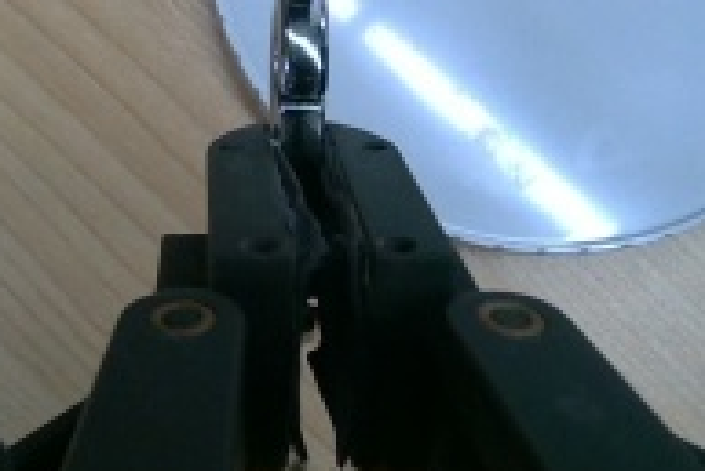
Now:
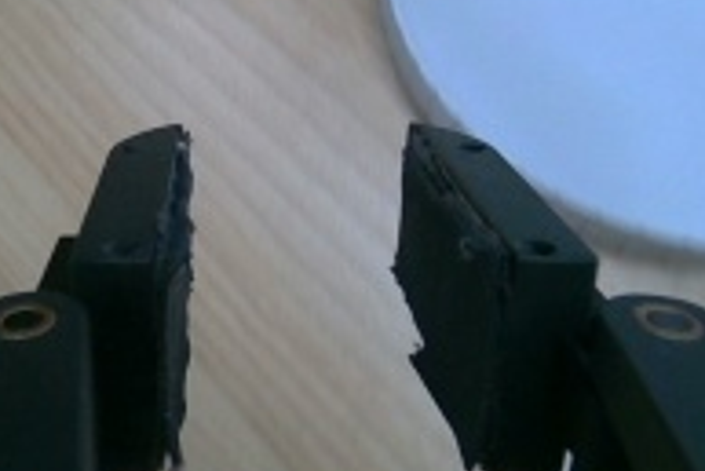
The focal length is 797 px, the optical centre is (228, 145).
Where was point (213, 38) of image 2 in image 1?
[24, 19]
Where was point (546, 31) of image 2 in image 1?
[377, 12]
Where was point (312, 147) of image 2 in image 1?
[138, 144]
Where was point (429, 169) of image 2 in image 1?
on the gripper
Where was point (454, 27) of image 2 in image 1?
hidden
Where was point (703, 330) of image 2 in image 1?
on the gripper
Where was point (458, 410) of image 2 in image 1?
on the gripper
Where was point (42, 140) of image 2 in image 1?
out of view
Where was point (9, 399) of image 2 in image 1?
on the gripper
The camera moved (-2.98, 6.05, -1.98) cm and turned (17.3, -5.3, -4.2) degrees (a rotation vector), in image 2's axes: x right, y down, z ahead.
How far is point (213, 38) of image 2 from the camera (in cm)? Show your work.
Same point in image 1: (24, 19)
Lens distortion: small
Without the rotation = (24, 19) rotated by (-17.3, 5.3, 4.2) degrees = (103, 250)
Shift in y = 250 - 38 = 212 px
Pixels from centre = 250 - 145 = 105 px
Depth = (focal length * move down - pixels from centre * move ahead) / shift = (797 * 6.05 - 105 * (-1.98)) / 212 = (4821.85 - (-207.9)) / 212 = 5029.75 / 212 = 23.7 cm
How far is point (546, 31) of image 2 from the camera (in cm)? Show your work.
Same point in image 1: (377, 12)
Lens distortion: small
Without the rotation = (377, 12) rotated by (-17.3, 5.3, 4.2) degrees = (456, 269)
Shift in y = 269 - 31 = 238 px
Pixels from centre = 269 - 145 = 124 px
Depth = (focal length * move down - pixels from centre * move ahead) / shift = (797 * 6.05 - 124 * (-1.98)) / 238 = (4821.85 - (-245.52)) / 238 = 5067.37 / 238 = 21.3 cm
